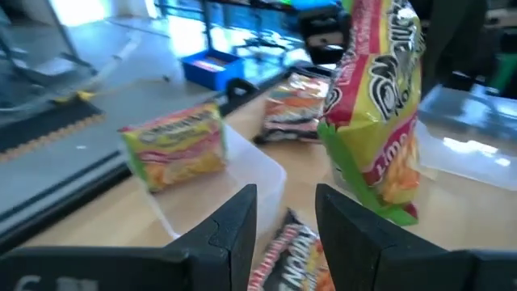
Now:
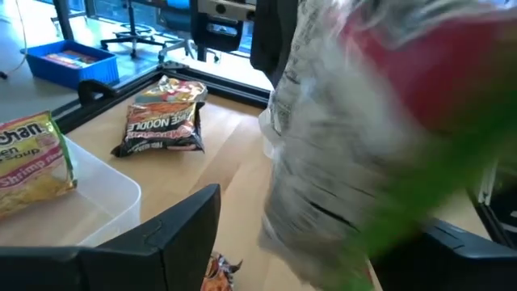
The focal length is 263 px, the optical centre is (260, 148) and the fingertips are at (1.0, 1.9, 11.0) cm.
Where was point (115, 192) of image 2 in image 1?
[259, 173]
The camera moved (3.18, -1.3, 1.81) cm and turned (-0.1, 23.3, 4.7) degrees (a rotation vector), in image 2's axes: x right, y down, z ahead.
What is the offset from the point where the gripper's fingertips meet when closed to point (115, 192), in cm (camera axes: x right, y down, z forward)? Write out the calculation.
In image 1: (259, 173)
Lens distortion: small
Corrected for the turn = (259, 173) rotated by (0.1, -23.3, -4.7) degrees = (148, 179)
Shift in x = 148 - 115 = 33 px
Pixels from centre = 148 - 260 = -112 px
Depth = (focal length · move right - pixels from centre · move ahead) / shift = (263 · 3.18 - (-112) · 1.81) / 33 = (836.34 - (-202.72)) / 33 = 1039.06 / 33 = 31.5 cm
Right of the camera ≈ -17.6 cm
Down from the camera ≈ 5.4 cm
Offset = (right, down, depth) - fingertips = (-17.6, 5.4, 31.5) - (1.0, 1.9, 11.0) = (-18.6, 3.5, 20.5) cm
Between the fingers? no
